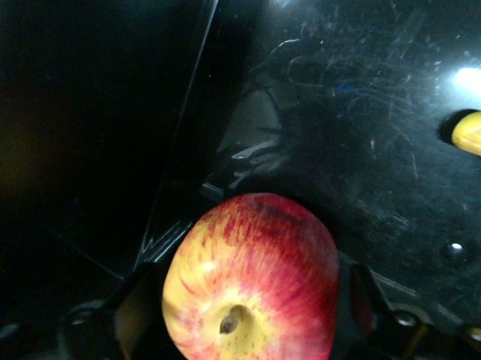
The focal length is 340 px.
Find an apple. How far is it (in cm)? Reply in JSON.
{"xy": [251, 287], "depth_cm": 11.1}
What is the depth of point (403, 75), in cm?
14.6
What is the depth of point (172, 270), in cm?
12.3
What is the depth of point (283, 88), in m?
0.159
